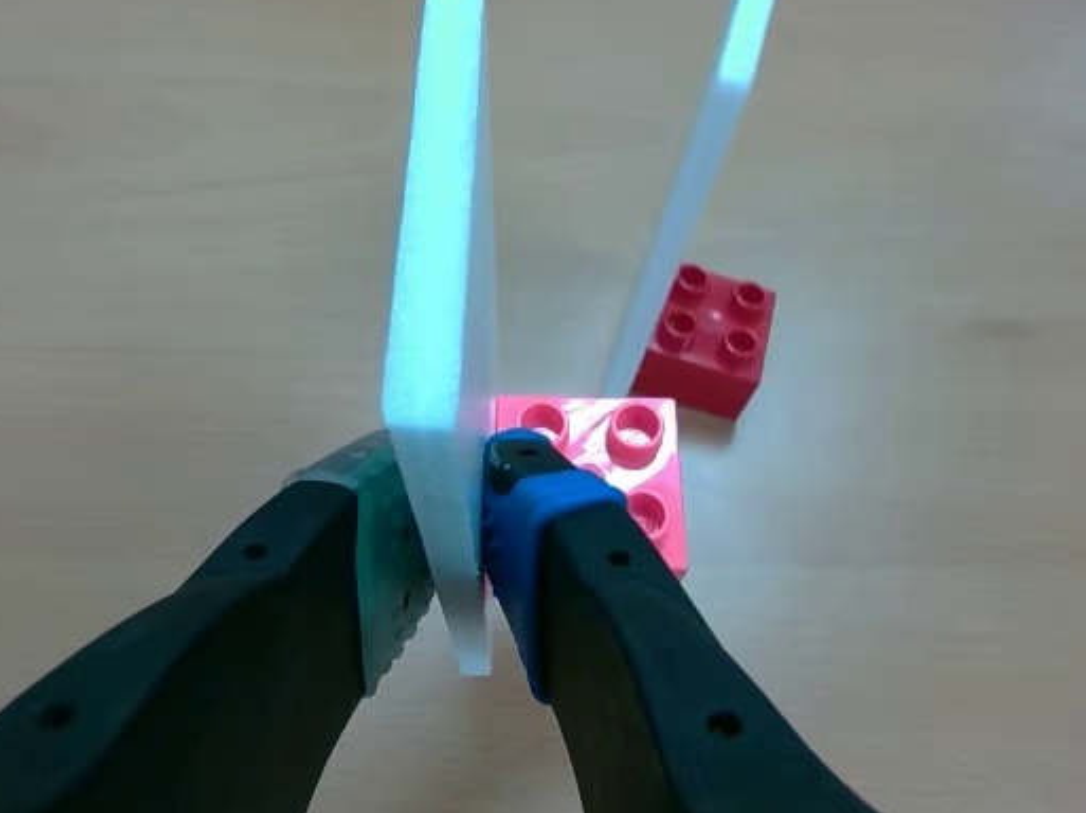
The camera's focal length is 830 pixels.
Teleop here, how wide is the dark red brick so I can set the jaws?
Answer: 2.9 cm.
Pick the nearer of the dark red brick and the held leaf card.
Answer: The held leaf card.
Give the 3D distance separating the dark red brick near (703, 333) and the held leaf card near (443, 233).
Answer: 15.2 cm.
